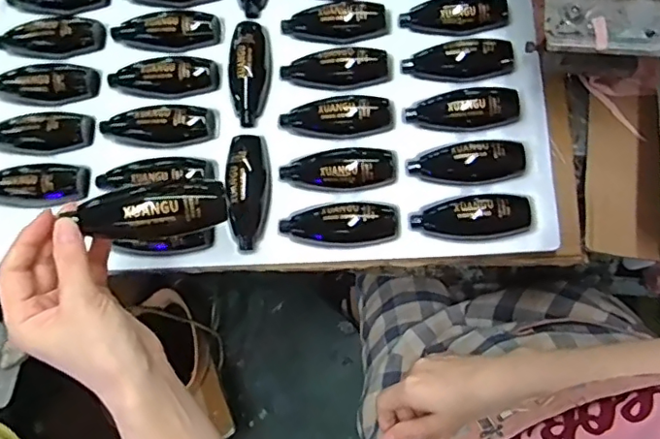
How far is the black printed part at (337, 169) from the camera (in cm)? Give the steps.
Opposite edges: (278, 169), (396, 169)
Real span ~ 10.7 cm
Apparent span = 396 - 278 = 118 px
Focal length ~ 540 px
Distance = focal length * real span / apparent span = 540 * 10.7 / 118 = 49.0 cm
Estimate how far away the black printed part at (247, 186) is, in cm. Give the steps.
Opposite edges: (241, 135), (252, 251)
Real span ~ 10.5 cm
Apparent span = sqrt((252 - 241)**2 + (251 - 135)**2) = 117 px
Distance = focal length * real span / apparent span = 540 * 10.5 / 117 = 48.5 cm
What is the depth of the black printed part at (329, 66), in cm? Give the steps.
Opposite edges: (279, 74), (390, 64)
Real span ~ 10.7 cm
Apparent span = sqrt((390 - 279)**2 + (74 - 64)**2) = 111 px
Distance = focal length * real span / apparent span = 540 * 10.7 / 111 = 52.1 cm
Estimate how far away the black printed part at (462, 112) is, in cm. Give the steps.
Opposite edges: (403, 116), (520, 104)
Real span ~ 10.8 cm
Apparent span = sqrt((520 - 403)**2 + (116 - 104)**2) = 118 px
Distance = focal length * real span / apparent span = 540 * 10.8 / 118 = 49.4 cm
